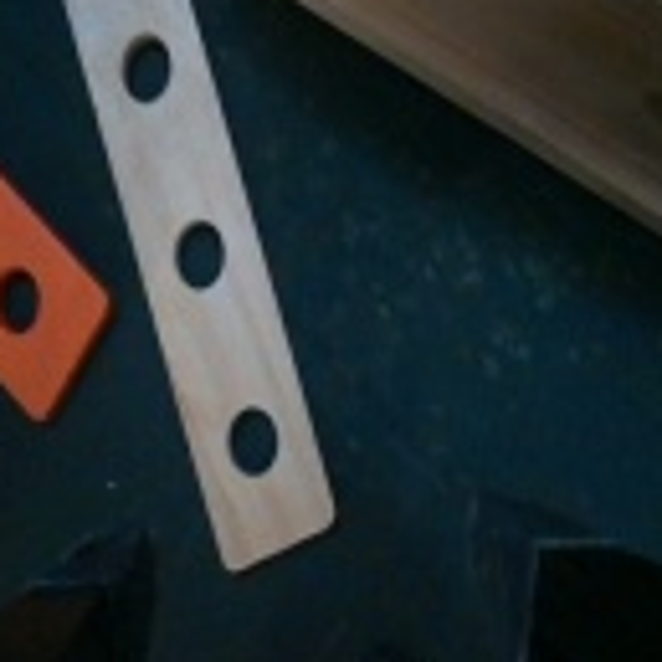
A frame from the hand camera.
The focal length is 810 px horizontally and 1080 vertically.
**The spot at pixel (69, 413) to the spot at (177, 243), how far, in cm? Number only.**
4.1

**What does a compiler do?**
Translates source code into machine code

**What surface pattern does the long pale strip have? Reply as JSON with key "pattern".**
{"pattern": "faint wood grain"}

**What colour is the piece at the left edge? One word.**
Orange

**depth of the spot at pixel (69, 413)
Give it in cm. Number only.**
19.5

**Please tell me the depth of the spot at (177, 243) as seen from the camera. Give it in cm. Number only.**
19.3

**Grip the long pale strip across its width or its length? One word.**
Width

